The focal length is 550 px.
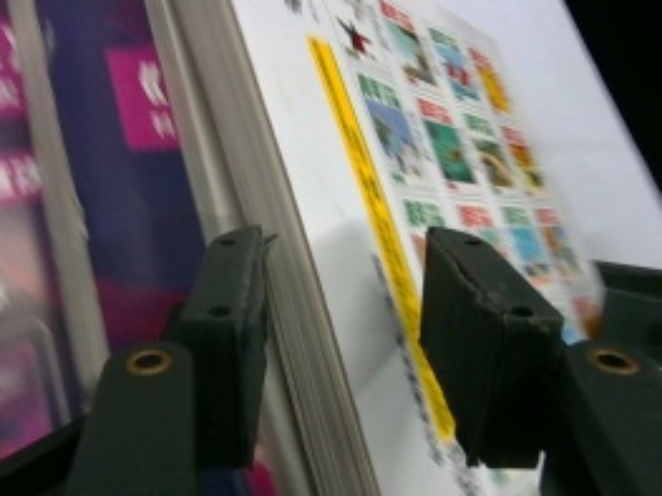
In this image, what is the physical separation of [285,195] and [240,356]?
4.1cm

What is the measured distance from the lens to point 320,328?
0.101m

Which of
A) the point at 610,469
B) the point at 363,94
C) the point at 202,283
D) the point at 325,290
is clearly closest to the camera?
the point at 610,469

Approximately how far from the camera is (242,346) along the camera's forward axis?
74mm

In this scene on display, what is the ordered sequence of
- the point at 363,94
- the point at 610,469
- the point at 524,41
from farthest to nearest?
the point at 524,41 > the point at 363,94 > the point at 610,469

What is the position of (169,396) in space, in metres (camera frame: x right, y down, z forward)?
(-0.018, 0.017, 0.061)

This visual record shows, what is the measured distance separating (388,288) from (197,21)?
0.239 ft

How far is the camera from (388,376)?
112 mm

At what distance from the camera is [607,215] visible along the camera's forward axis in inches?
12.98

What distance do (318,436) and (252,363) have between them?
0.025m

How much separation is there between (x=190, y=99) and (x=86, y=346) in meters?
0.052

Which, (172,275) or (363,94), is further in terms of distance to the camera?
(363,94)

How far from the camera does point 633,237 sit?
1.121 ft

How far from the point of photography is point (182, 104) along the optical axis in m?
0.107

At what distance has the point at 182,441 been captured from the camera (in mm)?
55

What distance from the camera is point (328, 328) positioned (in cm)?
10.1

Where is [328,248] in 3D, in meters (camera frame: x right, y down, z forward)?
(-0.001, 0.000, 0.109)

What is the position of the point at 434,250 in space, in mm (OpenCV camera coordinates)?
(18, 0, 98)

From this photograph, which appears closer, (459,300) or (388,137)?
(459,300)

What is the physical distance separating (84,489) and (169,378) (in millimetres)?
17

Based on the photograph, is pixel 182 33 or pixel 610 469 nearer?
pixel 610 469

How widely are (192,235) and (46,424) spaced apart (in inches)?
1.64

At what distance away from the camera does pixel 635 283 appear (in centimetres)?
22.4
